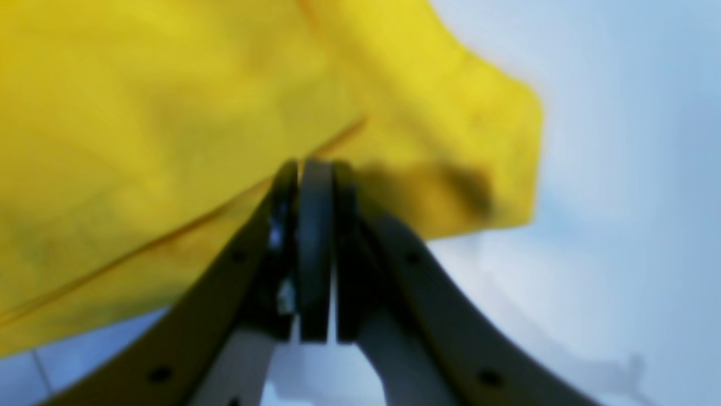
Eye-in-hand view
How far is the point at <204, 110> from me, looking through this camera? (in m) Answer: 0.157
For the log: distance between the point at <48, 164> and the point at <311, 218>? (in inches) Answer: 5.0
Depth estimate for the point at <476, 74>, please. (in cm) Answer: 15.9
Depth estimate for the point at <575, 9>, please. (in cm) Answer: 16.0
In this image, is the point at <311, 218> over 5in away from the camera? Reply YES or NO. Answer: NO.
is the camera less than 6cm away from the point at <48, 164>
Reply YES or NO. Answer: NO.
